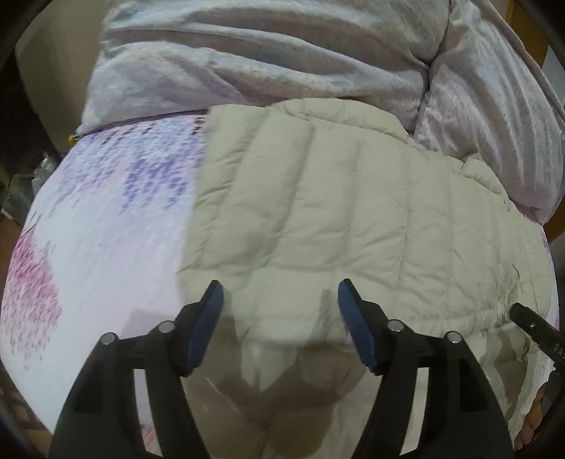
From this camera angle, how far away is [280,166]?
15.9 cm

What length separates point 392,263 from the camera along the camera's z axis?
153 millimetres

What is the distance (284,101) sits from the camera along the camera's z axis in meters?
0.234

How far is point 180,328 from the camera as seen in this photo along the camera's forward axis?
2.92 inches

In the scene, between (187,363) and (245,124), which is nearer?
(187,363)

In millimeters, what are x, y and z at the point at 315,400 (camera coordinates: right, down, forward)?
(21, 106, 103)

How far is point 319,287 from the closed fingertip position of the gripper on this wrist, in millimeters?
29

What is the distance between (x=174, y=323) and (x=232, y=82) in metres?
0.282

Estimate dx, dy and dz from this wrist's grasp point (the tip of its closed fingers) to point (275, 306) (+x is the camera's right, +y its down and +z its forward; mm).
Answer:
(-4, 13, 2)

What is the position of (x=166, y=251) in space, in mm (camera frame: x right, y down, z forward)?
(-99, 18, 168)

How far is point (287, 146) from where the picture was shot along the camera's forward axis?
0.539ft

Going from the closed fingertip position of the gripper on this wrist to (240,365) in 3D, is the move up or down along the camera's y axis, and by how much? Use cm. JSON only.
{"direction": "down", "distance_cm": 4.6}

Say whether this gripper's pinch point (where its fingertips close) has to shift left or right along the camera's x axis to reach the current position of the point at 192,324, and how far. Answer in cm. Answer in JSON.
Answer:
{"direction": "left", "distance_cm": 3.6}

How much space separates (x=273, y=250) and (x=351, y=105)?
21.0cm

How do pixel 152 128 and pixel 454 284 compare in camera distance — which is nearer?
pixel 454 284

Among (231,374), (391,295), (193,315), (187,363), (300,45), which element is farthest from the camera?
(300,45)

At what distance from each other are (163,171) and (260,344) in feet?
0.667

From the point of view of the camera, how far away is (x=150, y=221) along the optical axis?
18.0 centimetres

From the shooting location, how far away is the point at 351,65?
210 millimetres

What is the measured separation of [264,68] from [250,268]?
0.246 metres

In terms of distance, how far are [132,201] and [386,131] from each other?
298 mm

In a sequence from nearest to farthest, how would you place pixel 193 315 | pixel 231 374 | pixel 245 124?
pixel 193 315 → pixel 231 374 → pixel 245 124

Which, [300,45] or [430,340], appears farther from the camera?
[300,45]

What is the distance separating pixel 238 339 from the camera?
118mm

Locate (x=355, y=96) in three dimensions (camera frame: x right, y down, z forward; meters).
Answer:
(0.100, -0.182, 0.243)

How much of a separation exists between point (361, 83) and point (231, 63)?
17.1 cm

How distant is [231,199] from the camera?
0.145m
